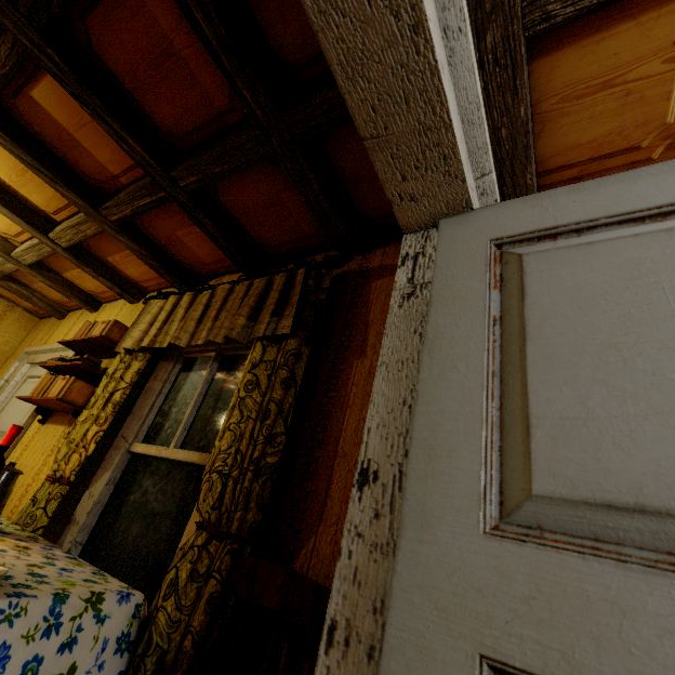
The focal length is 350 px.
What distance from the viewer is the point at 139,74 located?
172 centimetres

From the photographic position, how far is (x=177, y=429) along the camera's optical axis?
7.20 feet

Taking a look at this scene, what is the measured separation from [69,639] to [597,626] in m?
1.48

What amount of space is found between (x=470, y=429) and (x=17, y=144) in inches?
117

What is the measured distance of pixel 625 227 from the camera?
767mm

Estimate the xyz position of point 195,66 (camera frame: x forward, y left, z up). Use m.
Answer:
(1.63, 0.66, 1.26)

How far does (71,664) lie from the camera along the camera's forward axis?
1.09 m

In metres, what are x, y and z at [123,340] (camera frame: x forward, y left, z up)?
(2.67, 1.64, -0.02)

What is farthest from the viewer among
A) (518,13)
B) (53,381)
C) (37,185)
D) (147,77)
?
(53,381)

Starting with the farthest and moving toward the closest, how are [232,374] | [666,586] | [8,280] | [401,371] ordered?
[8,280]
[232,374]
[401,371]
[666,586]

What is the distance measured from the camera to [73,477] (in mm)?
2144

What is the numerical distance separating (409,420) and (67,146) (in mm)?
2738

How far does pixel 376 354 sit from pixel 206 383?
1.23m

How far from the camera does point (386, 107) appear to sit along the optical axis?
0.83m

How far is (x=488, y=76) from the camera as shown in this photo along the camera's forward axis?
4.23ft

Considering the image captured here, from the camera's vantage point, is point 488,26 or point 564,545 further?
point 488,26

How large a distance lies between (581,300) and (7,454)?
4161 mm

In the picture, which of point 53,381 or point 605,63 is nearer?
point 605,63

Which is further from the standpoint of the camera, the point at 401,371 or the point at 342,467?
the point at 342,467

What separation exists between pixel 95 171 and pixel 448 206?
8.05 ft

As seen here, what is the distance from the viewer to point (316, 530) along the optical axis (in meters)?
1.35

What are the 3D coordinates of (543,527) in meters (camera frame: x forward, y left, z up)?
(0.54, -0.33, -0.30)

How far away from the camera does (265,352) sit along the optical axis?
1.85 m
